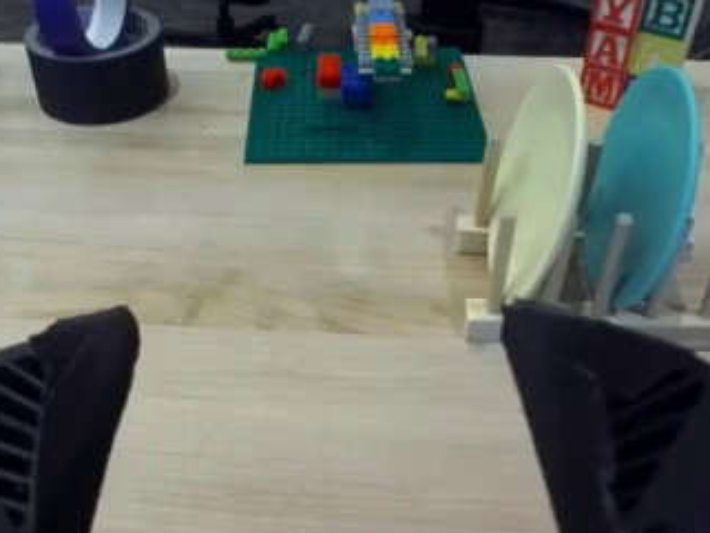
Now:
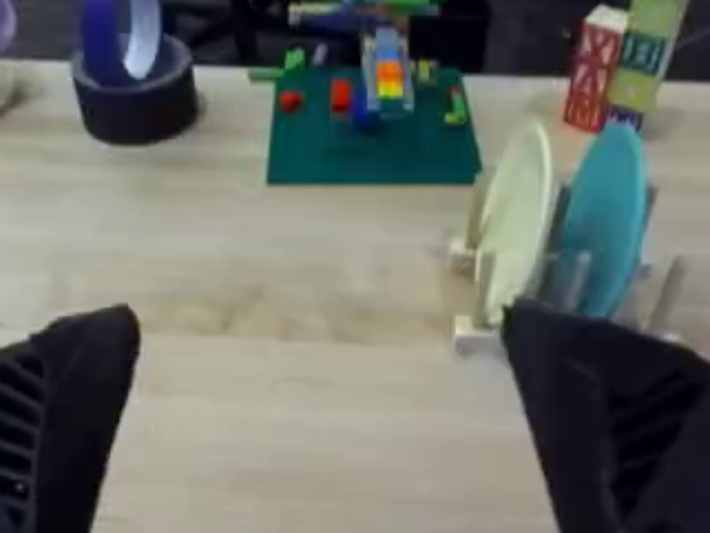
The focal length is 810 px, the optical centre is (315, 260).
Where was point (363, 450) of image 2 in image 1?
[359, 457]
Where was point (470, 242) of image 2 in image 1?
[480, 218]
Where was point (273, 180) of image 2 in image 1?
[251, 159]
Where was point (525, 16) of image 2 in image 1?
[516, 44]
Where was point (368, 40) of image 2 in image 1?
[359, 5]
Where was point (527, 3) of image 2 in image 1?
[518, 31]
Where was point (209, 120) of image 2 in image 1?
[180, 99]
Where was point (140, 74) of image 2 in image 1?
[103, 44]
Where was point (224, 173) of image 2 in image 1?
[196, 153]
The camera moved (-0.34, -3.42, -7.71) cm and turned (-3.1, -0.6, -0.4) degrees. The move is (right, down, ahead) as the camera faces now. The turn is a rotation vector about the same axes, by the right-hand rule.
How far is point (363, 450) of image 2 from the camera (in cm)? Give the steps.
Match in image 1: (359, 457)
Lens distortion: small
With the camera's turn undone = (359, 457) rotated by (3.1, 0.6, 0.4) degrees = (366, 412)
Parallax in y = 412 − 450 = -38 px
Pixels from centre = 412 − 260 = 152 px
Depth = (focal length × move down − pixels from centre × move ahead) / parallax = (810 × (-3.42) − 152 × (-7.71)) / (-38) = (-2770.2 − (-1171.92)) / (-38) = -1598.28 / (-38) = 42.1 cm
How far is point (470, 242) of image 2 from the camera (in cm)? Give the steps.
Match in image 1: (480, 218)
Lens distortion: small
With the camera's turn undone = (480, 218) rotated by (3.1, 0.6, 0.4) degrees = (490, 175)
Parallax in y = 175 − 242 = -67 px
Pixels from centre = 175 − 260 = -85 px
Depth = (focal length × move down − pixels from centre × move ahead) / parallax = (810 × (-3.42) − (-85) × (-7.71)) / (-67) = (-2770.2 − 655.35) / (-67) = -3425.55 / (-67) = 51.1 cm
